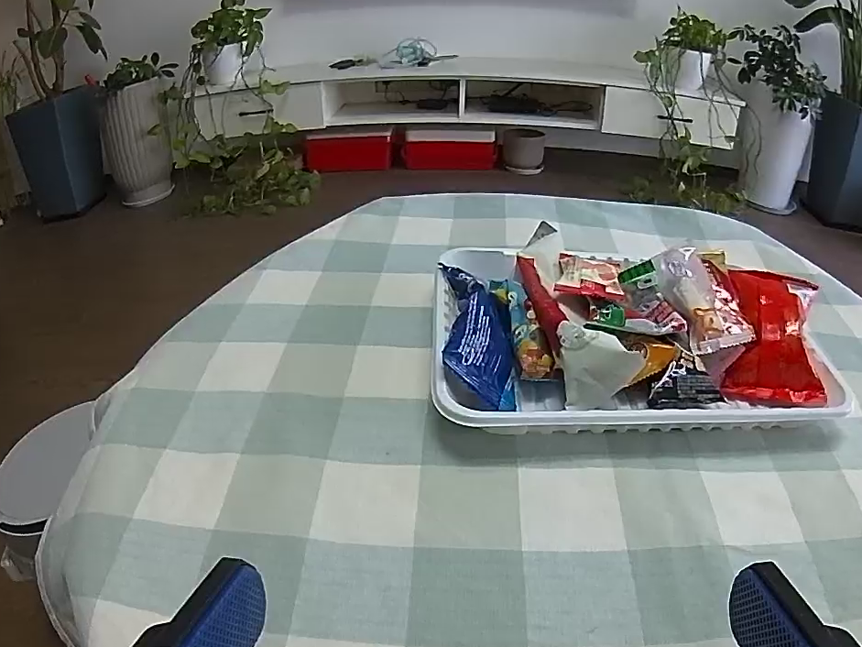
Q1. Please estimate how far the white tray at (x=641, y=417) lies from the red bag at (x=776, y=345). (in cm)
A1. 13.4 centimetres

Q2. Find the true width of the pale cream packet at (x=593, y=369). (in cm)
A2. 4.7 centimetres

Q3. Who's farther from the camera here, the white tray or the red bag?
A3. the red bag

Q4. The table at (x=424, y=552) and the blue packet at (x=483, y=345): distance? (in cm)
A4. 13.3 centimetres

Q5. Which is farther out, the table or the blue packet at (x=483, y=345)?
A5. the blue packet

